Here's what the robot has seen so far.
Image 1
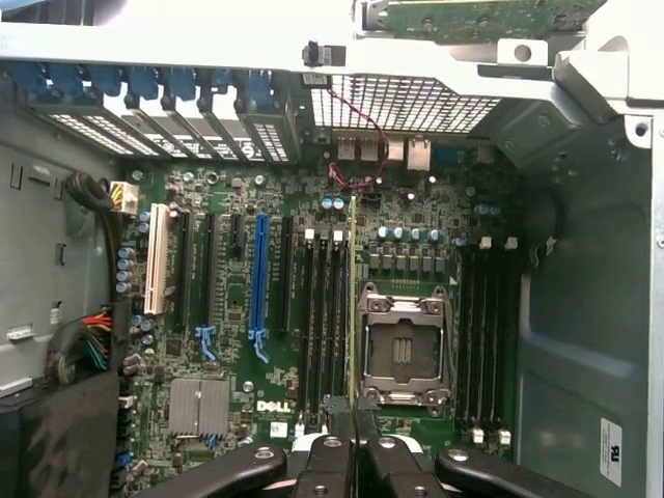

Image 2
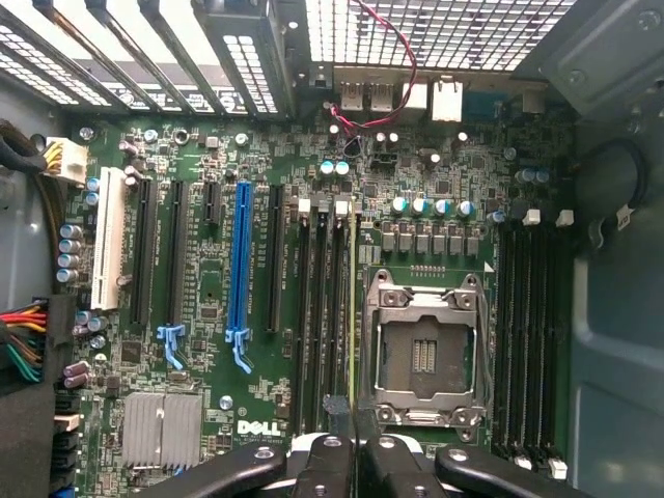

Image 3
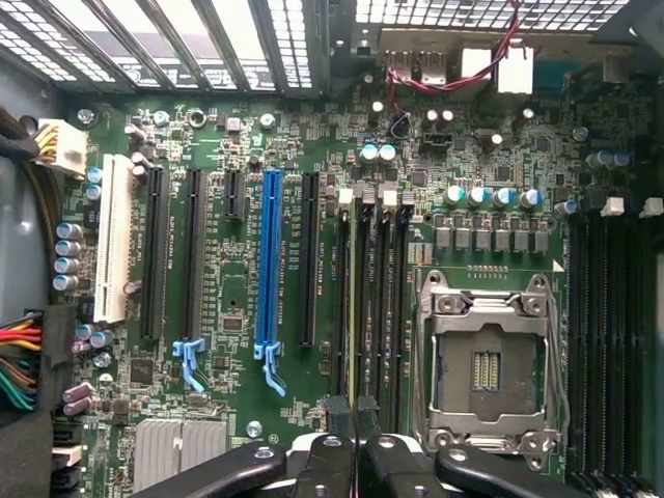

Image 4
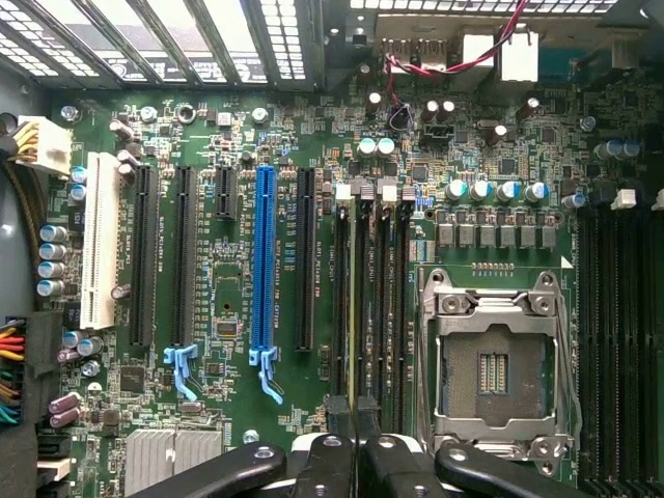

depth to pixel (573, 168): 21.2 cm
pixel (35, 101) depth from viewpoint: 21.0 cm
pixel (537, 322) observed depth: 20.1 cm
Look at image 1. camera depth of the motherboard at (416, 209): 33.2 cm
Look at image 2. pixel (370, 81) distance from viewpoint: 24.2 cm
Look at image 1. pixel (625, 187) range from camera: 21.1 cm
